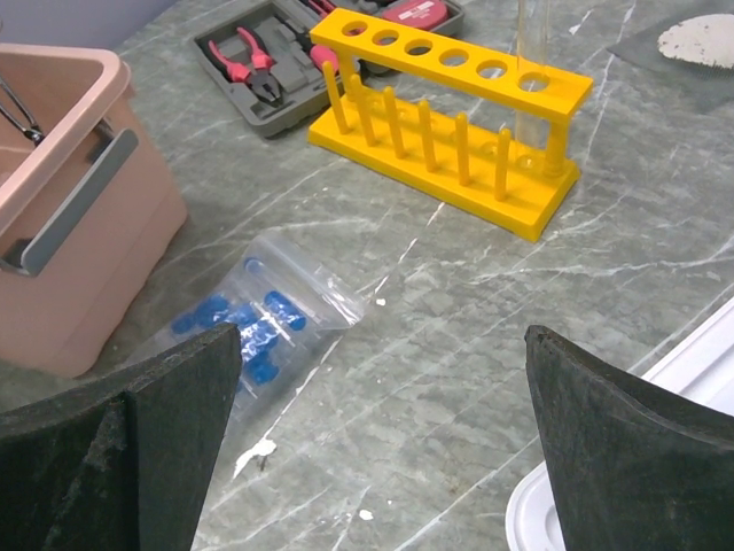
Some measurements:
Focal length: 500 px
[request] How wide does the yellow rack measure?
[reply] 4.5 inches
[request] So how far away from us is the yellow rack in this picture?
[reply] 16.2 inches
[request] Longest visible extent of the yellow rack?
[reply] 8.2 inches
